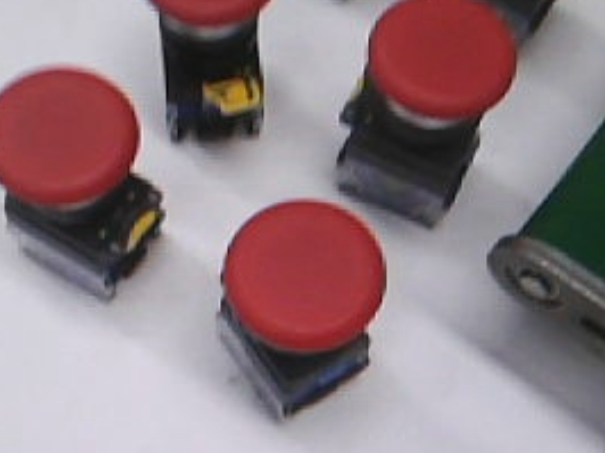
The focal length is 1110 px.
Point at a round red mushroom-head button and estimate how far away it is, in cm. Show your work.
Pixel: (305, 265)
Endpoints: (224, 276), (385, 276)
Size in the image = 385 − 224 = 161 px
Physical size ≈ 3.8 cm
Depth = focal length × physical size ÷ size in the image = 1110 × 3.8 ÷ 161 = 26.2 cm
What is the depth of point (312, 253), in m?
0.262
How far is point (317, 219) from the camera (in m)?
0.266
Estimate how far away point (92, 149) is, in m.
0.270
